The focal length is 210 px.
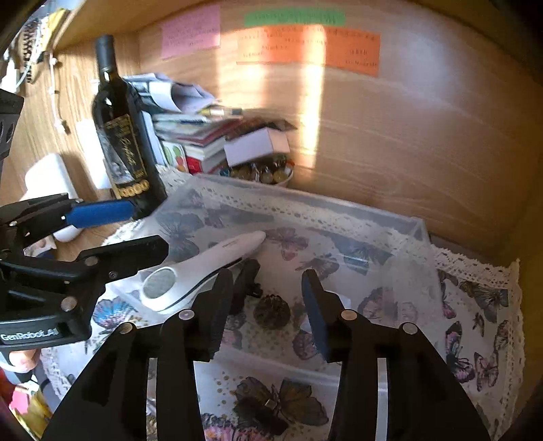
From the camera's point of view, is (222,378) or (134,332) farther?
(222,378)

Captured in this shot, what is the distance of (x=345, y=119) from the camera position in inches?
9.78

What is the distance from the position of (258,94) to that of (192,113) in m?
0.105

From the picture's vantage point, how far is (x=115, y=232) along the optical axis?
0.263m

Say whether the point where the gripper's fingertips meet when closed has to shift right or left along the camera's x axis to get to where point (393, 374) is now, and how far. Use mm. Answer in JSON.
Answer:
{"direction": "right", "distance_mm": 45}

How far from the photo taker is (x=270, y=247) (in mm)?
243

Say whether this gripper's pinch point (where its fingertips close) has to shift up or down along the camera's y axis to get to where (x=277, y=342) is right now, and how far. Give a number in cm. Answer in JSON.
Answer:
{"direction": "down", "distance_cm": 6.6}

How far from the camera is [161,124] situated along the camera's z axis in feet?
0.782

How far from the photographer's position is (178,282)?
0.543 feet

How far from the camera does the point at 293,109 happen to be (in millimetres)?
272

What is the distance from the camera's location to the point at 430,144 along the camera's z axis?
20.6 centimetres

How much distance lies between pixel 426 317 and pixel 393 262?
0.271 feet

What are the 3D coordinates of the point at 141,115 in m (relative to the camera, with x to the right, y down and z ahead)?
(-0.169, -0.148, 0.217)

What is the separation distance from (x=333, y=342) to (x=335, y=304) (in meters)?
0.020

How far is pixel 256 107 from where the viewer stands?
294 millimetres

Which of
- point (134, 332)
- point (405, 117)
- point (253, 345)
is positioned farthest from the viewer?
point (405, 117)

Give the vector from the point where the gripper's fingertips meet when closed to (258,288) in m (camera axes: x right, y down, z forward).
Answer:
(-0.009, 0.027, 0.072)

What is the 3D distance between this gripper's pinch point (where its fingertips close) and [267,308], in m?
0.057

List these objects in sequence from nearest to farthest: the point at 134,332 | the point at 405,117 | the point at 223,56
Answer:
1. the point at 134,332
2. the point at 405,117
3. the point at 223,56

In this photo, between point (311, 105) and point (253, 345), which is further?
point (311, 105)

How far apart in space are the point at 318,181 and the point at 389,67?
213mm

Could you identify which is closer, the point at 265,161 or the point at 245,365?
the point at 245,365

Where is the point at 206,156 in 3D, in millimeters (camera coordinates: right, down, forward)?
(-83, -93, 267)

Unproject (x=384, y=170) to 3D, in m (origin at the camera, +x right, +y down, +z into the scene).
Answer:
(0.172, -0.081, 0.266)

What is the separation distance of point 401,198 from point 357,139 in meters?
0.114

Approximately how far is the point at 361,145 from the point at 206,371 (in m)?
0.324

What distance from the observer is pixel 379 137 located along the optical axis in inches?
9.49
